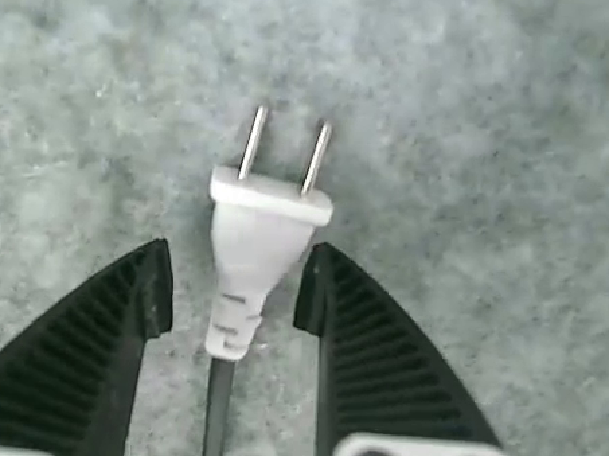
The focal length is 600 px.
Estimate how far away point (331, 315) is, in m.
0.102
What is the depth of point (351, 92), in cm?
11.8
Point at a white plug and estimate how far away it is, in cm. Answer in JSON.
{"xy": [268, 218], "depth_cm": 12.1}
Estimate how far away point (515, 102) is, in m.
0.119
